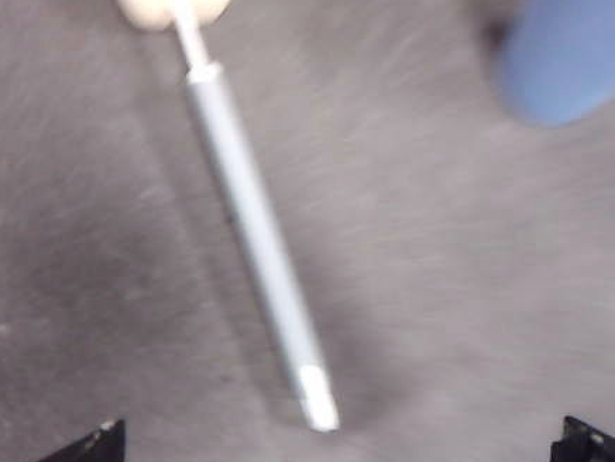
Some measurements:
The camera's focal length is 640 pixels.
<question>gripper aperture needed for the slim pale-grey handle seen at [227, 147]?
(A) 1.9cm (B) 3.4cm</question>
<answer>A</answer>
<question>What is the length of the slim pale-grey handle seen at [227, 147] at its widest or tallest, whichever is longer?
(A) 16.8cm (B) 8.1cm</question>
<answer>A</answer>
